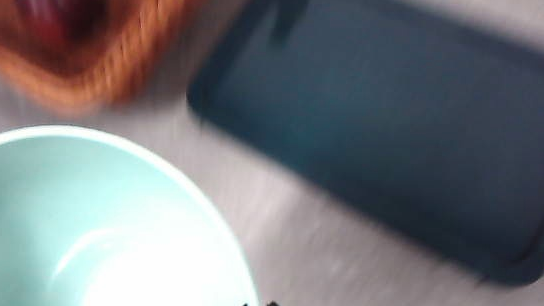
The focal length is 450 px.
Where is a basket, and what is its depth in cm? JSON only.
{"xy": [151, 6], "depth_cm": 29.4}
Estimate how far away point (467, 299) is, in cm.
26.8
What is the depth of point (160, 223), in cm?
15.9
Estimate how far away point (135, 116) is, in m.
0.347
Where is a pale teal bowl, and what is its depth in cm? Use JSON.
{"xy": [88, 271], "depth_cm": 17.0}
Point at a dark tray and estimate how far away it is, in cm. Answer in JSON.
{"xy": [431, 121], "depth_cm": 29.7}
